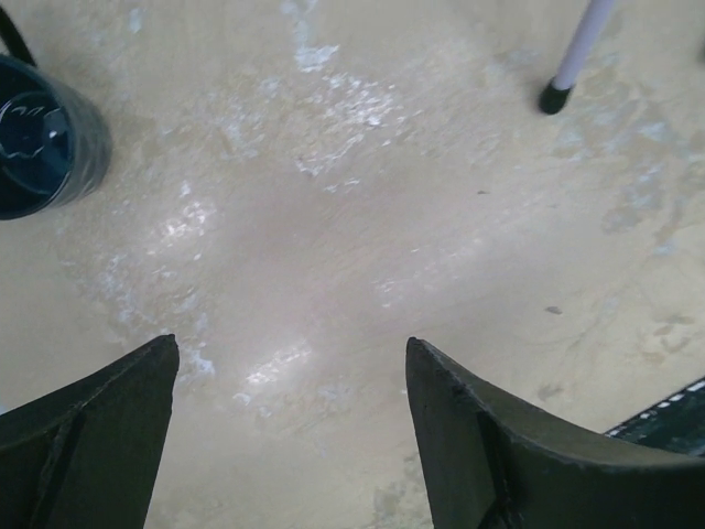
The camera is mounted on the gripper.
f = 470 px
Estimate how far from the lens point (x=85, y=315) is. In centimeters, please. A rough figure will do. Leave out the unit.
35
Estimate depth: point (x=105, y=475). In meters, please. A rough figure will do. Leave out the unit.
0.09
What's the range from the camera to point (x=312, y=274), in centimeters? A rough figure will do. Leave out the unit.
38
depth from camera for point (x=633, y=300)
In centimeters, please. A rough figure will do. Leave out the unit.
44
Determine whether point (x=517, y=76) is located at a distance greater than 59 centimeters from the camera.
No.
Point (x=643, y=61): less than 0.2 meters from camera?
No.
